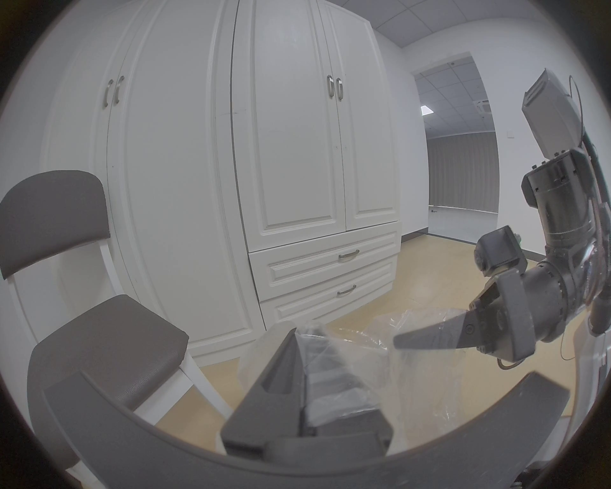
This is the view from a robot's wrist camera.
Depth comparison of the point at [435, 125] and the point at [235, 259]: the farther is the point at [435, 125].
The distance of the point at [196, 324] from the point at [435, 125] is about 269.2 inches.
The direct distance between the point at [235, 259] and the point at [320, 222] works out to 12.8 inches.
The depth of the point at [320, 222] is 24.1 inches.
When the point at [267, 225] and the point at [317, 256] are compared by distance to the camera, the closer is the point at [267, 225].
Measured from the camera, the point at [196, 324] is 18.9 inches away.
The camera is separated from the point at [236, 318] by 21.4 inches.
